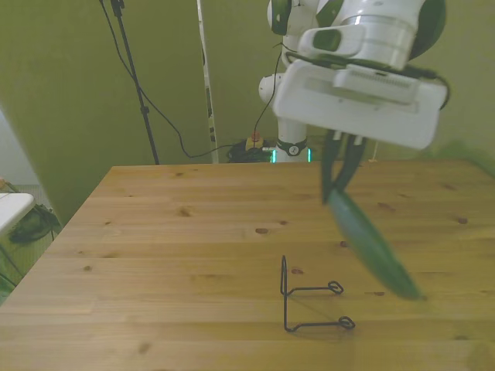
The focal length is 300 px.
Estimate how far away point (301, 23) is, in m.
0.75
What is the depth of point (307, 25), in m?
0.75
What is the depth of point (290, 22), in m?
0.75
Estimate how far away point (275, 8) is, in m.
0.73
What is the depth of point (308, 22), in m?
0.74
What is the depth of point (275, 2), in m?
0.73
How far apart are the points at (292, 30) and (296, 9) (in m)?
0.05
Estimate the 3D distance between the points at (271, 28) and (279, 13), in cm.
4.6
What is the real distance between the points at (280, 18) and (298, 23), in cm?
4.6
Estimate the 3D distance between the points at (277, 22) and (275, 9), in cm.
2.9
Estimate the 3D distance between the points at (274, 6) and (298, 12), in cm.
6.1
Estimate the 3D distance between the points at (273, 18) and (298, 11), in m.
0.06
